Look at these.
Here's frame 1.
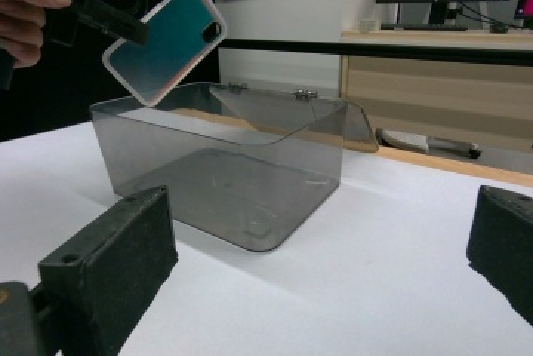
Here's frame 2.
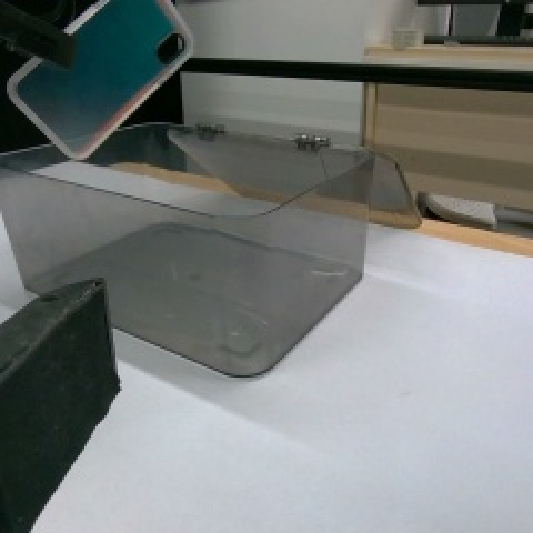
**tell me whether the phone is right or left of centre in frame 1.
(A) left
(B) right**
A

